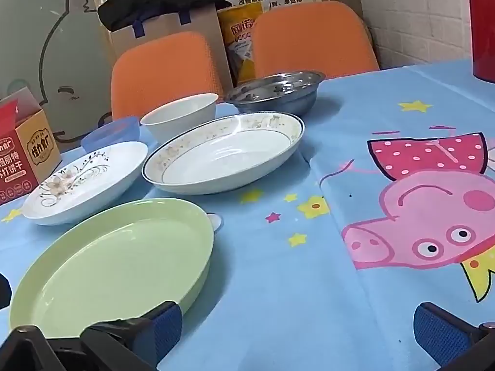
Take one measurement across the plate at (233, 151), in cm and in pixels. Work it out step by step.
Real size ≈ 17.2 cm
Edges: (149, 181), (303, 125)
Size in pixels = √((303 - 149)² + (181 - 125)²) = 164 px
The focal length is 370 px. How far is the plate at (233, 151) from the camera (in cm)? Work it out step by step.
Distance = focal length × real size / size in pixels = 370 × 17.2 / 164 = 38.8 cm
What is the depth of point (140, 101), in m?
0.98
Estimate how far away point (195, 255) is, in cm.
26.2
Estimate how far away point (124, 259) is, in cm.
27.6
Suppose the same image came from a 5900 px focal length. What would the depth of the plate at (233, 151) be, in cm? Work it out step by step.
Distance = focal length × real size / size in pixels = 5900 × 17.2 / 164 = 618.8 cm
